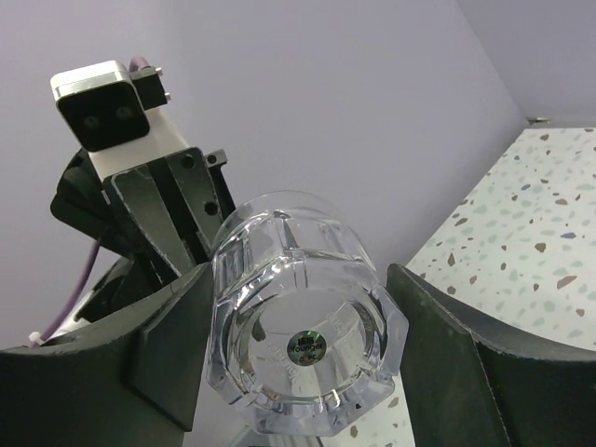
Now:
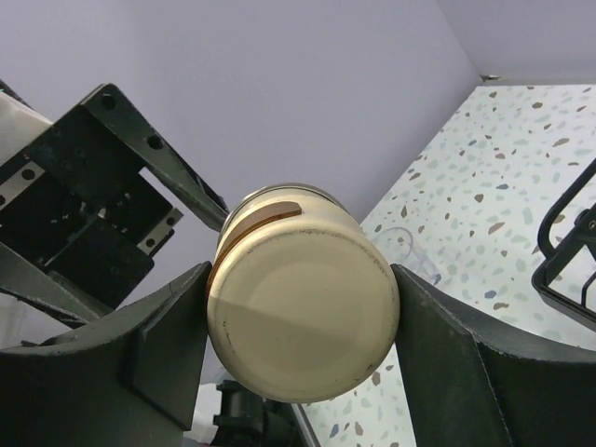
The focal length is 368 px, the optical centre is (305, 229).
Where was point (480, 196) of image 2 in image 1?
[542, 245]
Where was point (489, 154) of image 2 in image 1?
[547, 199]
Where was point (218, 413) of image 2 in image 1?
out of view
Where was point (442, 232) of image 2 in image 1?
[499, 284]
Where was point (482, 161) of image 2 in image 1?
[540, 207]
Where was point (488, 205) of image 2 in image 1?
[553, 255]
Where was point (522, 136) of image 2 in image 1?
[586, 181]
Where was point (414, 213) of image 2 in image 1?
[464, 262]
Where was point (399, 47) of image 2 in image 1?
[443, 88]
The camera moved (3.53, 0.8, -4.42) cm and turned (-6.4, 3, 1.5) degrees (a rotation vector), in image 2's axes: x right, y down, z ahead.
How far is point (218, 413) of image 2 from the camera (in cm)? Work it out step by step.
In image 1: out of view, so can't triangulate
Depth ≈ 49.1 cm
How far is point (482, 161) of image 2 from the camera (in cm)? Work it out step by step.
In image 1: (540, 207)
Lens distortion: small
With the camera's turn undone = (540, 207) rotated by (6.4, -3, -1.5) degrees = (516, 161)
Shift in x = 516 - 482 = 34 px
Pixels from centre = 516 - 305 = 211 px
Depth = (focal length × move right - pixels from centre × move ahead) / shift = (368 × 3.53 - 211 × (-4.42)) / 34 = (1299.04 - (-932.62)) / 34 = 2231.66 / 34 = 65.6 cm
